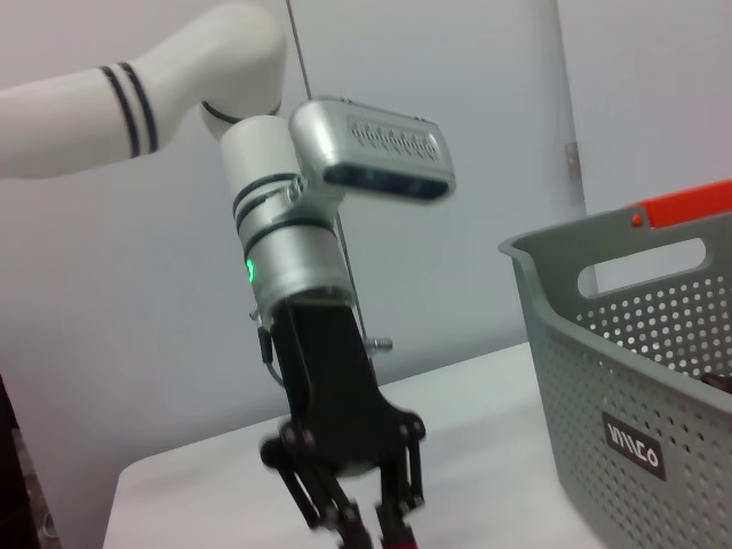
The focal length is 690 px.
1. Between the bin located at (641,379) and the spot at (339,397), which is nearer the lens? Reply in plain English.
Closer: the bin located at (641,379)
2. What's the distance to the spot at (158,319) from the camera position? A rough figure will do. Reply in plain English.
Roughly 0.78m.
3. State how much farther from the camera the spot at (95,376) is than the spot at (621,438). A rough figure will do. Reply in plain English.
0.39m more distance.
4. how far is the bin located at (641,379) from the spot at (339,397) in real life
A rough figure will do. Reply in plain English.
The distance is about 0.16m.
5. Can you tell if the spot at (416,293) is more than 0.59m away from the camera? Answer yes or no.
Yes.
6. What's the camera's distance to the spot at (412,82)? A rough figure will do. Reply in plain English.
About 0.79m.
